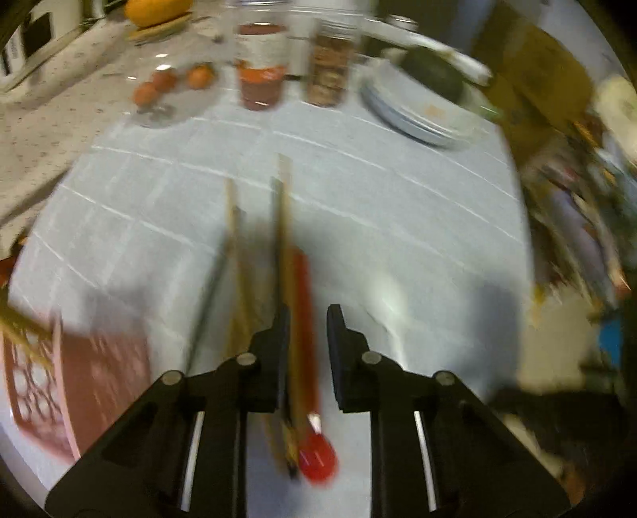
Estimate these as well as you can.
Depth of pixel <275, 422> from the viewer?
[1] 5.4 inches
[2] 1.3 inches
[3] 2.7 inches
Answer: 1
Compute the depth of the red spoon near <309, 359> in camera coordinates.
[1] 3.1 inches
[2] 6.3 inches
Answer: 2
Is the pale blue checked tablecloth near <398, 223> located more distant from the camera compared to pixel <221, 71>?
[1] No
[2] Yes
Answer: 1
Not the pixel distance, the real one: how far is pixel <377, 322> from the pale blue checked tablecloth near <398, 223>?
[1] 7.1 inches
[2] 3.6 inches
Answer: 2
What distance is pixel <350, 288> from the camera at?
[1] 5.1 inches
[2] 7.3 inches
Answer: 2
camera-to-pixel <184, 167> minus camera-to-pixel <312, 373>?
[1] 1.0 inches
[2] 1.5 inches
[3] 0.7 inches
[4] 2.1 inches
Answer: 4
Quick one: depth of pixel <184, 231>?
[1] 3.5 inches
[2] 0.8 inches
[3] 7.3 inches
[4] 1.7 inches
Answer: 3
